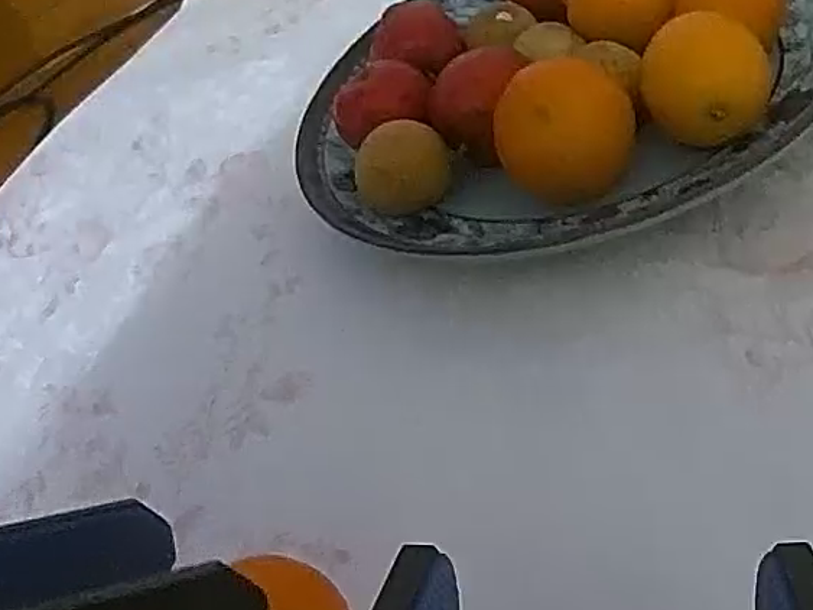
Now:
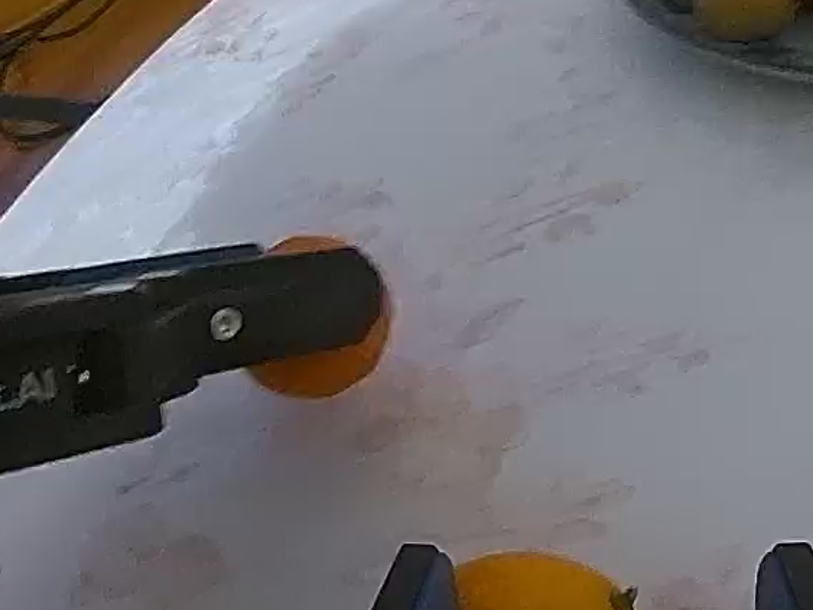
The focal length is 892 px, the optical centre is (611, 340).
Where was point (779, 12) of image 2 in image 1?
[430, 182]
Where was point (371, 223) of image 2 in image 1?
[99, 434]
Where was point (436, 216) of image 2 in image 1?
[149, 422]
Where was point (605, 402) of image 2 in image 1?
hidden
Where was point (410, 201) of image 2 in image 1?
[130, 407]
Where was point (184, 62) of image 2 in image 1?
out of view
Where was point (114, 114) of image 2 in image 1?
out of view
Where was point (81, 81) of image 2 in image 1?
out of view
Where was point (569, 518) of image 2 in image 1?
out of view
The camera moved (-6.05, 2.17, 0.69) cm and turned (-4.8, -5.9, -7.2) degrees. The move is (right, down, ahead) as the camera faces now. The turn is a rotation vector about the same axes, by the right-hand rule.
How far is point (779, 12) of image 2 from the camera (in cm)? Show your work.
Match in image 1: (430, 182)
Lens distortion: too large to triangulate
Depth ≈ 22.0 cm
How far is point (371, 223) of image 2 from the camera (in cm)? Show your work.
Match in image 1: (99, 434)
Lens distortion: too large to triangulate
Depth ≈ 23.7 cm
